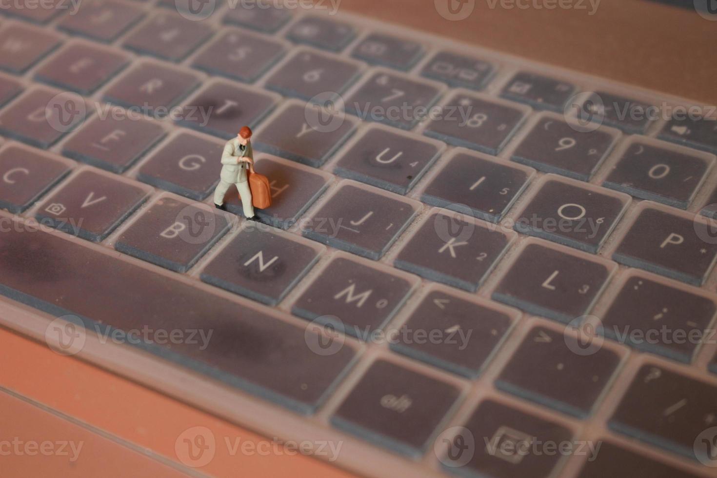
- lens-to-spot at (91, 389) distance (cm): 20.2
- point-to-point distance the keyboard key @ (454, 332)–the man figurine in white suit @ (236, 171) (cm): 5.1
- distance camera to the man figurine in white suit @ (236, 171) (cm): 21.9
